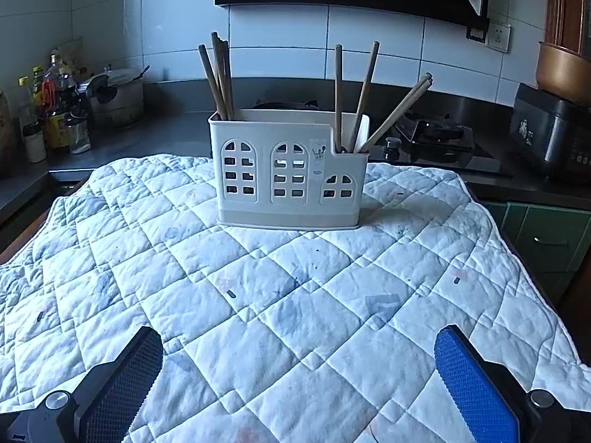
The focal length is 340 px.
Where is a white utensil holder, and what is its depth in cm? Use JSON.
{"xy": [280, 174], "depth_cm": 40.7}
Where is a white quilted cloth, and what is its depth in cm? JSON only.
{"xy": [298, 363], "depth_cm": 27.3}
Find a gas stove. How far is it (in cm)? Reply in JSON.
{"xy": [417, 139], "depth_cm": 84.9}
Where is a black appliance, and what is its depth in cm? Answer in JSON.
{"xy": [558, 137], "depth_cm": 67.7}
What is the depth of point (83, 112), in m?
0.76
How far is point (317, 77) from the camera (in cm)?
106.6
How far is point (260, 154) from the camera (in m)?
0.39
